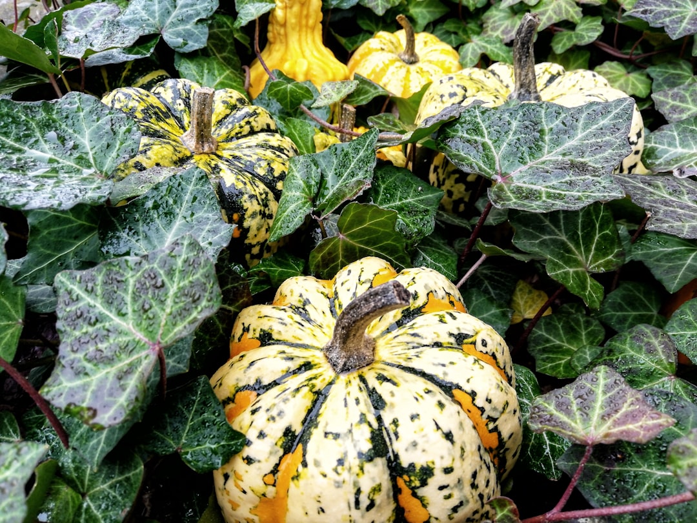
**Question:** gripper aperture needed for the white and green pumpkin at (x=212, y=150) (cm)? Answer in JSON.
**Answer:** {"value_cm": 9.7}

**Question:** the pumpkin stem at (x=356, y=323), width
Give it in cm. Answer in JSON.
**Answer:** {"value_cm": 1.7}

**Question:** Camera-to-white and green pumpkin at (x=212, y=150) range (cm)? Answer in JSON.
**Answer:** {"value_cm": 44.0}

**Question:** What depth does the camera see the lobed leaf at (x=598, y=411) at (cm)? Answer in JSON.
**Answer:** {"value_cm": 32.5}

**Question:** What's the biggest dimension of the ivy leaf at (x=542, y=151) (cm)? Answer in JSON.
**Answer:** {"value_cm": 8.7}

